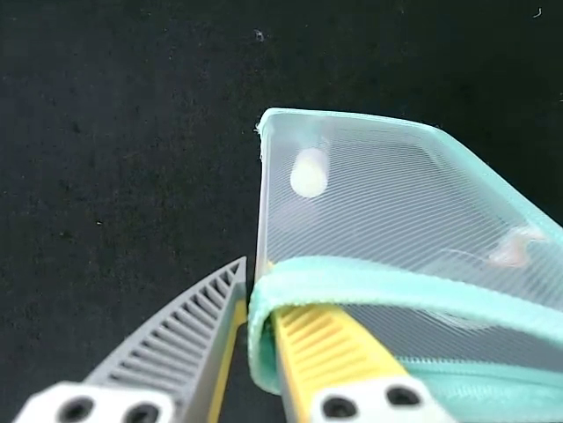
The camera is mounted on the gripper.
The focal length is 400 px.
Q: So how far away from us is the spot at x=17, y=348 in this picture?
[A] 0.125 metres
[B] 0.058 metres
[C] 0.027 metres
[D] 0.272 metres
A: [D] 0.272 metres
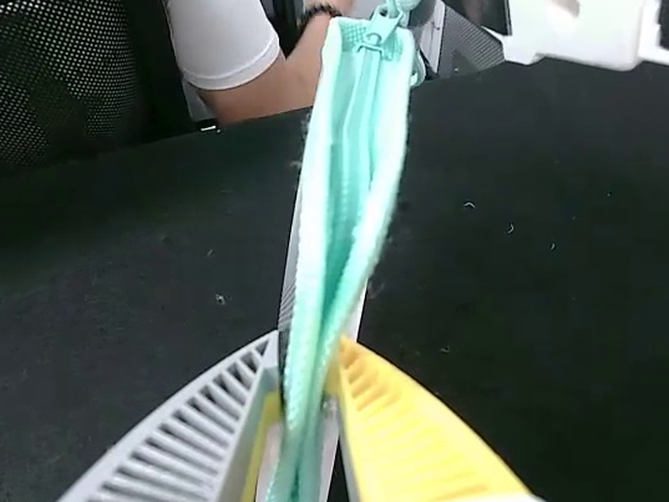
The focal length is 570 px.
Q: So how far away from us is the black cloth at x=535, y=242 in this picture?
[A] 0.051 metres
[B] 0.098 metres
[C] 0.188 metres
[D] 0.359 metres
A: [D] 0.359 metres
